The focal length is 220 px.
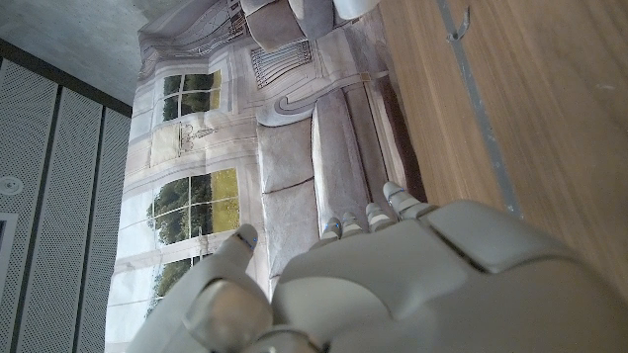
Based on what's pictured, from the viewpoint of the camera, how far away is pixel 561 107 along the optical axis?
14.2 cm

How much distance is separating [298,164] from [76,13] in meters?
1.15

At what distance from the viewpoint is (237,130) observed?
627 mm

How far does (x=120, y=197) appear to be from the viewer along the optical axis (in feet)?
3.95

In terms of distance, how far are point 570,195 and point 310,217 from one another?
1.335 feet

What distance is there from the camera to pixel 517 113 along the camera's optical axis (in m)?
0.18

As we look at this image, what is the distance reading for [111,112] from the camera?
4.200 feet

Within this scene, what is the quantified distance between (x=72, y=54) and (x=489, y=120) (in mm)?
1641

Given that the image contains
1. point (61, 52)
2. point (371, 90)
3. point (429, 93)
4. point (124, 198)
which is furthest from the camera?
point (61, 52)

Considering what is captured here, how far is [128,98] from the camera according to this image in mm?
1348

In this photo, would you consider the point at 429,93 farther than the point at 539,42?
Yes

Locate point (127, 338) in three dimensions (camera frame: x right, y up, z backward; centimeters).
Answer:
(-44.7, -35.6, -51.0)

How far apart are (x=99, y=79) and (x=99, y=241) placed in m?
0.80

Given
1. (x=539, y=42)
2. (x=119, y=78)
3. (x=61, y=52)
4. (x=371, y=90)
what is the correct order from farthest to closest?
(x=119, y=78)
(x=61, y=52)
(x=371, y=90)
(x=539, y=42)

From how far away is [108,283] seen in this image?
3.512 ft

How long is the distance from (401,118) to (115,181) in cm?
148.8

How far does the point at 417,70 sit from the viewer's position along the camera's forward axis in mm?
386

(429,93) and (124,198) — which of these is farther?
(124,198)

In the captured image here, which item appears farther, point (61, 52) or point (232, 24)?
point (61, 52)

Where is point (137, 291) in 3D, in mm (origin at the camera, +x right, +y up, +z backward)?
(-458, -274, -558)

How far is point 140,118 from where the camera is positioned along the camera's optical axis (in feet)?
2.41

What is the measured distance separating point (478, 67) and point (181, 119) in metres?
0.71

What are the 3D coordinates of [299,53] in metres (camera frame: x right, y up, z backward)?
(-0.044, 0.333, -0.658)
